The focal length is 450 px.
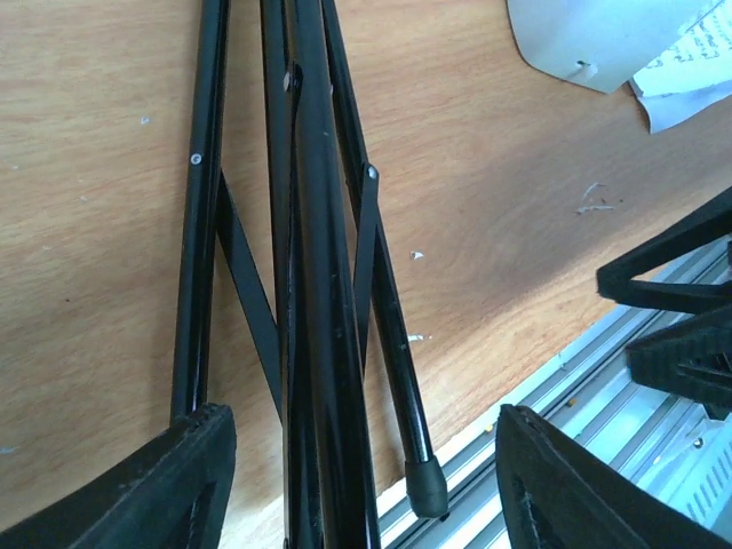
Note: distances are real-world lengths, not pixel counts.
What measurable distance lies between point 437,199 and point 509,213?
5.7cm

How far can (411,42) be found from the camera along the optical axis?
10.98 inches

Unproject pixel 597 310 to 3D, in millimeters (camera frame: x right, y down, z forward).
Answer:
(165, 28, 312)

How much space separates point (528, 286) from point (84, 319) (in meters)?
0.24

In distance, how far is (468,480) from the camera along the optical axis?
24.8 cm

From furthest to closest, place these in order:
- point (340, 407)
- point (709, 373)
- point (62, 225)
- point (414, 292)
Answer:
point (414, 292) → point (62, 225) → point (709, 373) → point (340, 407)

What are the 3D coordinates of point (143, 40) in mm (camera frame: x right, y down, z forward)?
(-99, -105, 202)

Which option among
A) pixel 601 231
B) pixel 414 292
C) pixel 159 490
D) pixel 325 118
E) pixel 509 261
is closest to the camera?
pixel 159 490

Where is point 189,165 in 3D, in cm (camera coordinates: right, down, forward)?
(-7.3, -4.4, 18.7)

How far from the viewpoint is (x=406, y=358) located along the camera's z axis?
8.15 inches

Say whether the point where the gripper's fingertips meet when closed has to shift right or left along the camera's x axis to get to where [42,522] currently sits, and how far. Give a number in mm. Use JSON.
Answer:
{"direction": "left", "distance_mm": 38}

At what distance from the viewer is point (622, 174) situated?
360 mm

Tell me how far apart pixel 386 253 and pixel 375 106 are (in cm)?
9.5

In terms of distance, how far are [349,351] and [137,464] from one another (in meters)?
0.06

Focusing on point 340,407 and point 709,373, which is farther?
point 709,373

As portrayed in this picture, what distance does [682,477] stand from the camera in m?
0.31

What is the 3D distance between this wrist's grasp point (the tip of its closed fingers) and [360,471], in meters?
0.01

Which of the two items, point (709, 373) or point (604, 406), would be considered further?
point (604, 406)

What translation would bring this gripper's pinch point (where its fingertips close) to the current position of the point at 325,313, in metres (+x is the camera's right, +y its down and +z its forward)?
(-0.010, -0.023, 0.019)

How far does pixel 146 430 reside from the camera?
6.80 inches

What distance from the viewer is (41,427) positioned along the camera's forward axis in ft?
0.52

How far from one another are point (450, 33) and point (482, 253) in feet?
0.49

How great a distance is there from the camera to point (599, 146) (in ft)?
1.16

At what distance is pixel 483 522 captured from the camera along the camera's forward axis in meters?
0.24

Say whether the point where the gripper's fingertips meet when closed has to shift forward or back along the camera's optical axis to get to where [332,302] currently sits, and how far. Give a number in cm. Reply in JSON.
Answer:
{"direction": "forward", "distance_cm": 2.0}

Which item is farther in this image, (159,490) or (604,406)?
(604,406)

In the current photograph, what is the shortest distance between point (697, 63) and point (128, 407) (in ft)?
1.81
